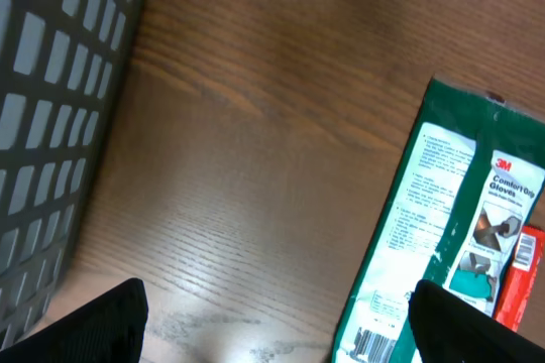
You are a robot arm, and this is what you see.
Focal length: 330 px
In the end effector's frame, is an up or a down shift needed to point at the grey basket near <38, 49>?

up

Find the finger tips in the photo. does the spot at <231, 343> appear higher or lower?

lower

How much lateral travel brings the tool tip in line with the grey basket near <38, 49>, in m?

left by 0.110

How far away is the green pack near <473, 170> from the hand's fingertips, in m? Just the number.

0.267

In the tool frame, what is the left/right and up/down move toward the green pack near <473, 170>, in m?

right by 0.176 / down by 0.047

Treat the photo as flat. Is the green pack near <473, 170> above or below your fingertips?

above

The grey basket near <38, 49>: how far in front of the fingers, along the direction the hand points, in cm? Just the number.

9.2

